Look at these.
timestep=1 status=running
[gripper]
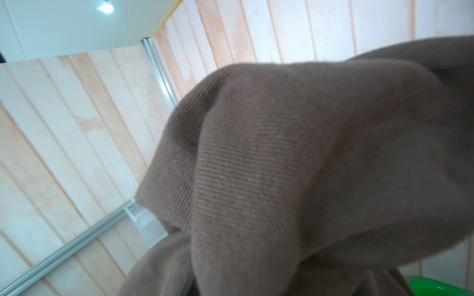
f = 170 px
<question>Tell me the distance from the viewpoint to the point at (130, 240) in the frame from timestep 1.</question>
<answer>~63.1 centimeters.</answer>
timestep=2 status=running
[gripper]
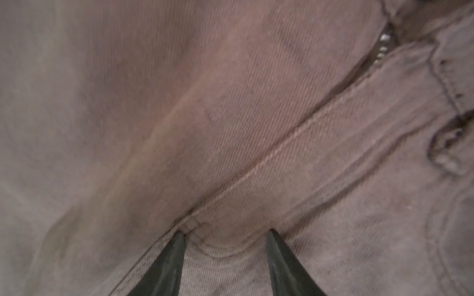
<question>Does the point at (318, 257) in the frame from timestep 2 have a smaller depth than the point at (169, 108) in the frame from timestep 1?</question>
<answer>Yes.</answer>
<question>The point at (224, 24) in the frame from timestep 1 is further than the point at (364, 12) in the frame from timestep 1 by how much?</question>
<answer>~16.5 centimeters.</answer>
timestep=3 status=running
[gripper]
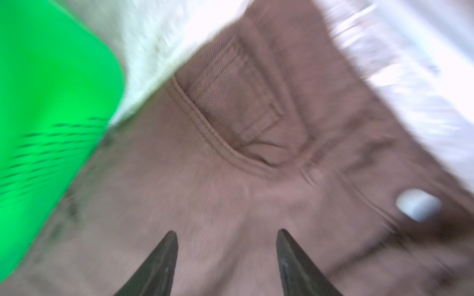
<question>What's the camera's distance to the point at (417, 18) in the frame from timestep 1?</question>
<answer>~25.9 centimeters.</answer>
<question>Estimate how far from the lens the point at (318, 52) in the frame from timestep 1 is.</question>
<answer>~35.6 centimeters.</answer>
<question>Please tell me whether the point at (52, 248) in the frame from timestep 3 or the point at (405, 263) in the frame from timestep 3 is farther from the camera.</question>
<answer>The point at (52, 248) in the frame from timestep 3.</answer>
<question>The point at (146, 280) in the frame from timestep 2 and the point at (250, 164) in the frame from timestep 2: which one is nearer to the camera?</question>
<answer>The point at (146, 280) in the frame from timestep 2.</answer>
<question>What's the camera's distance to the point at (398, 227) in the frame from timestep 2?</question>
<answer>~8.4 centimeters.</answer>
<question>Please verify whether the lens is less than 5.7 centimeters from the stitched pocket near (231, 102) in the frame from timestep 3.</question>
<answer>No.</answer>
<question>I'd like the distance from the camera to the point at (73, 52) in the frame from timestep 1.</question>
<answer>~51.1 centimeters.</answer>
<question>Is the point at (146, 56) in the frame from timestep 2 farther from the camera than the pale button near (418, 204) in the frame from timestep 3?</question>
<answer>No.</answer>
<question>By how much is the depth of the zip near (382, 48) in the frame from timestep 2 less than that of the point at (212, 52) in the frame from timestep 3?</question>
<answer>5.5 centimeters.</answer>
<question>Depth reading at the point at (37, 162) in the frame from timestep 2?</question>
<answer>~9.1 centimeters.</answer>
